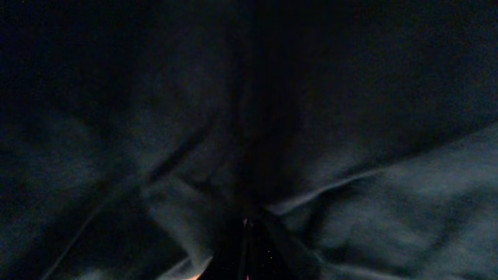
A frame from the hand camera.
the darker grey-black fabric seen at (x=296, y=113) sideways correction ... right by 2 centimetres
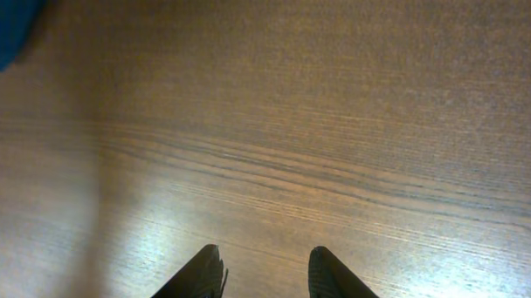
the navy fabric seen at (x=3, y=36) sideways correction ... left by 31 centimetres
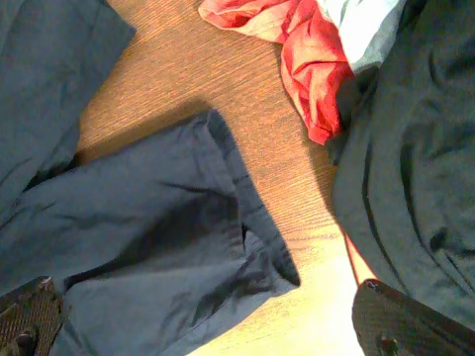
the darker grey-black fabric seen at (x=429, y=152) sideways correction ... right by 19 centimetres
